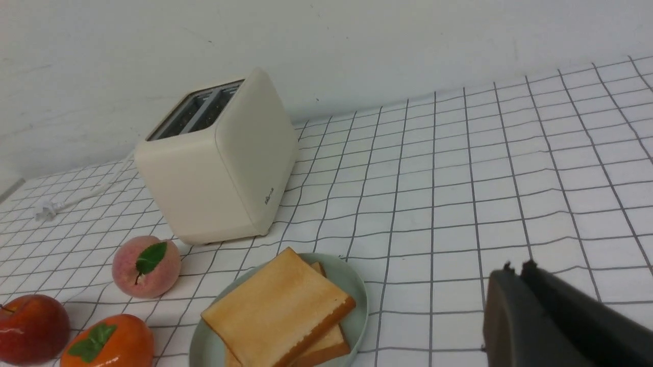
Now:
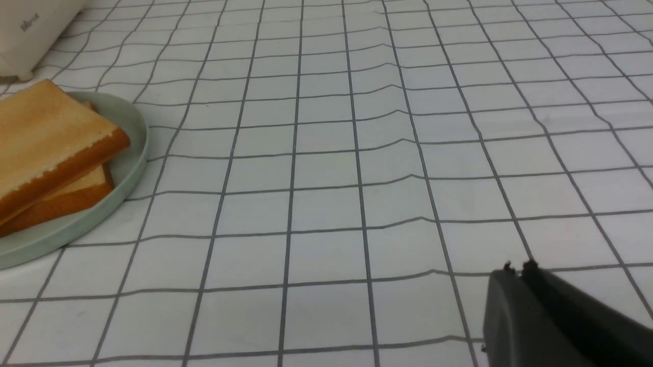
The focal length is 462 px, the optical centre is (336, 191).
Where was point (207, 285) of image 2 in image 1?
out of view
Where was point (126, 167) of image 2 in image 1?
[353, 323]
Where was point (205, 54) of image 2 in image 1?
[393, 205]
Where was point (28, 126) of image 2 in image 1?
[285, 293]
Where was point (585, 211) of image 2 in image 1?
out of view
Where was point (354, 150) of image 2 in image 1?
hidden
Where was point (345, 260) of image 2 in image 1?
out of view
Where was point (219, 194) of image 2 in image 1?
[428, 351]
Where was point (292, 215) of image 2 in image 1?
out of view
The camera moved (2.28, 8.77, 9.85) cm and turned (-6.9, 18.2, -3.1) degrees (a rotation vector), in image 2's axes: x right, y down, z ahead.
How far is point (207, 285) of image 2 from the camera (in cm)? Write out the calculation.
In image 1: out of view, so can't triangulate
Depth by eye ≈ 26.7 cm
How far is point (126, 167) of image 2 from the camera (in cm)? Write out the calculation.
In image 1: (353, 323)
Lens distortion: small
Corrected for the turn = (353, 323) rotated by (6.9, -18.2, 3.1) degrees = (198, 265)
Disparity in y = 265 − 167 = 98 px
Pixels from centre = 265 − 191 = 74 px
Depth = (focal length × move down − pixels from centre × move ahead) ÷ disparity = (462 × 8.77 − 74 × 9.85) ÷ 98 = (4051.74 − 728.9) ÷ 98 = 3322.84 ÷ 98 = 33.9 cm
